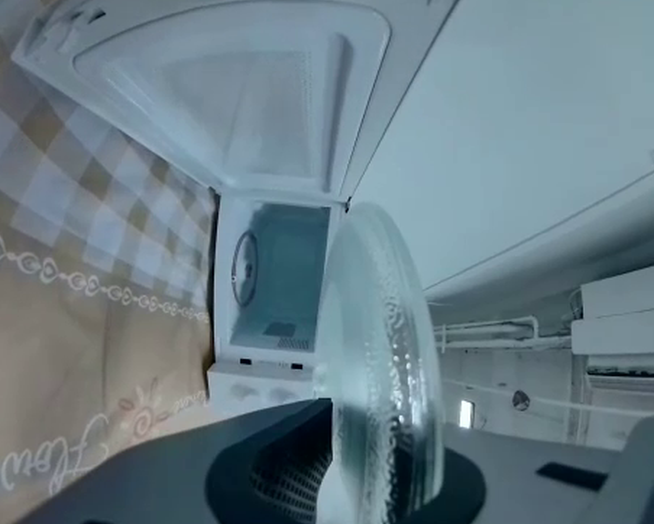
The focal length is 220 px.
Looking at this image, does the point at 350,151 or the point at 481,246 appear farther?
the point at 481,246

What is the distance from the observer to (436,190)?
31.82 inches

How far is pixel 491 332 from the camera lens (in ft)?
5.969

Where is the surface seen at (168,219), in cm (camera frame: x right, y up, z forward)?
(-21.1, 6.3, 26.3)

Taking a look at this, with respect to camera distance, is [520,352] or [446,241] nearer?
[446,241]

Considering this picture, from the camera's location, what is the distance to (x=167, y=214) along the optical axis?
26.0 centimetres

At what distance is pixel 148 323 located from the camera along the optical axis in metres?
0.225

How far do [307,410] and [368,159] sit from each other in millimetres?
227

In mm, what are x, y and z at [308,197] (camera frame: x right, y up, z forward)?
(-31, 110, 374)

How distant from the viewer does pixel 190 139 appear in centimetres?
19.9

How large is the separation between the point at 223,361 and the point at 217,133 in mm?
380

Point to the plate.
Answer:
[378,366]

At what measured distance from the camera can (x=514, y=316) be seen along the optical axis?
2114 millimetres

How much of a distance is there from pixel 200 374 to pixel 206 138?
1.249 ft

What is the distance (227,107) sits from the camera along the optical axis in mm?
158

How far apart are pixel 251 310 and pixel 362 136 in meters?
0.484

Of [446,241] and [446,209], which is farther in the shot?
[446,241]

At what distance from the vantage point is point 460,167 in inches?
26.34
